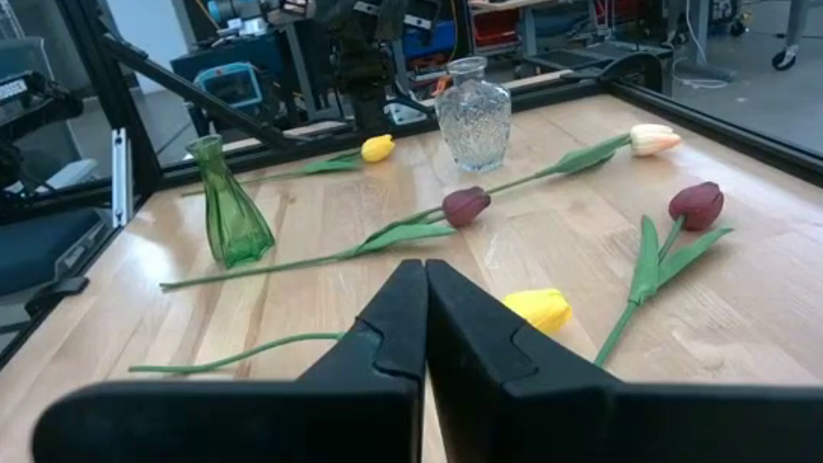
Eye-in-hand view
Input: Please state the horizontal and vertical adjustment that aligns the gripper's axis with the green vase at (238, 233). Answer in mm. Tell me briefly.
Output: You'd move 156 millimeters to the left and 158 millimeters down.
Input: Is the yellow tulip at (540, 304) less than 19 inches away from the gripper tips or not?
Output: yes
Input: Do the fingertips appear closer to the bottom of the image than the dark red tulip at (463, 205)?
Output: Yes.
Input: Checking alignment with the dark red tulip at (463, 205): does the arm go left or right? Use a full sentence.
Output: The lateral correction needed for the dark red tulip at (463, 205) is to the right.
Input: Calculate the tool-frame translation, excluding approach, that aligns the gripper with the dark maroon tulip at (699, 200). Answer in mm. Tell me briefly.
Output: Move 245 millimeters to the right and 86 millimeters down.
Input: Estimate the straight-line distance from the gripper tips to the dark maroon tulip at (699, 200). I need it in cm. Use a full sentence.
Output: The gap from the gripper tips to the dark maroon tulip at (699, 200) is around 37.1 centimeters.
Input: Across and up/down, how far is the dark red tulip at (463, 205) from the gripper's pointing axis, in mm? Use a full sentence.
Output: Move the gripper 69 millimeters to the right and 120 millimeters down.
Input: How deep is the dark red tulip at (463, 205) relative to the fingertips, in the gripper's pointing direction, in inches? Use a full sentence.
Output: The approach-axis offset between the TCP and the dark red tulip at (463, 205) is 13.4 inches.
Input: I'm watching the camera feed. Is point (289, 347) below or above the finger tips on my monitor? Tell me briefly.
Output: Point (289, 347) appears below the finger tips in the photo.
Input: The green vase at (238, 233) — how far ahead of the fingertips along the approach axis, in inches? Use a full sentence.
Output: Projected onto the approach axis, the distance from the fingertips to the green vase at (238, 233) comes to 14.0 inches.
